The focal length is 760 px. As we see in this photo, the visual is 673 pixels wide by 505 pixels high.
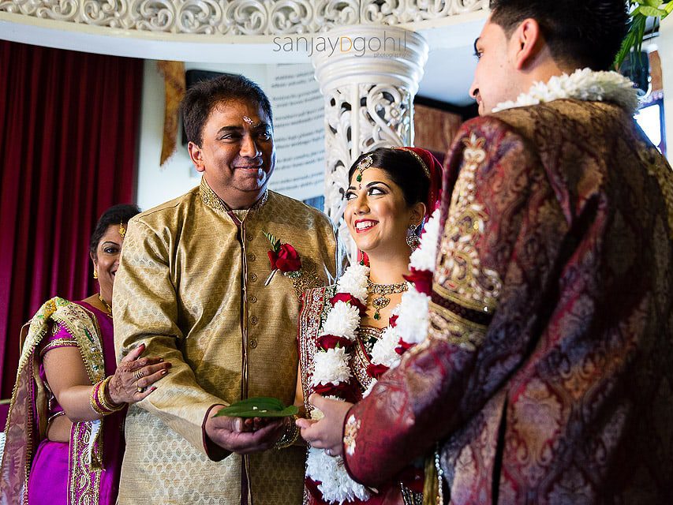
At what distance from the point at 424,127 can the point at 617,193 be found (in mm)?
6747

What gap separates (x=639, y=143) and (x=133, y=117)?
218 inches

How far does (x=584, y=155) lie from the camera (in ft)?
4.34

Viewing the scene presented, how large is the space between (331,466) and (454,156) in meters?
1.05

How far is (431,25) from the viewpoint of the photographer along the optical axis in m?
4.20

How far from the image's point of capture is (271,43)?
14.7 ft

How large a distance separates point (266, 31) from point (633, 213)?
3.53 meters

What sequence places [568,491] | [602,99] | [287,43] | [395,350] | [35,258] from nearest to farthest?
[568,491] < [602,99] < [395,350] < [287,43] < [35,258]

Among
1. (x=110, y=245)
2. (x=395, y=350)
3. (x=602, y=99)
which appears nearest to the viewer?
(x=602, y=99)

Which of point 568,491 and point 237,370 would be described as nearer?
point 568,491

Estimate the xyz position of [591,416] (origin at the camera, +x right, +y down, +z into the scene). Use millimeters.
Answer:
(419, 269, 1251)

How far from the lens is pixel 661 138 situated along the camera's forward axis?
628 centimetres

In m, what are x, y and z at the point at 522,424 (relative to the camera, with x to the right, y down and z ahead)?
(0.31, 0.29, 1.28)

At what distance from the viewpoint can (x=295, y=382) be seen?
7.89 feet

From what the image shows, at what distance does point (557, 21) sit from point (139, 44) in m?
3.60

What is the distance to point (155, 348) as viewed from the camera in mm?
2202

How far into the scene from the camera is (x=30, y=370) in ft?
9.60

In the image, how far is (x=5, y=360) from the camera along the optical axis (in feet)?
18.7

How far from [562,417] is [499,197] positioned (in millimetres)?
376

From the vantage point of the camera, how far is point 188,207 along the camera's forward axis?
2494 millimetres

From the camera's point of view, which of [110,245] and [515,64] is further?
[110,245]

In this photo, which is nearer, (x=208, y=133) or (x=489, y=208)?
(x=489, y=208)

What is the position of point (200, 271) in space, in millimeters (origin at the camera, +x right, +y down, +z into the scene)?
(-424, 60, 2367)
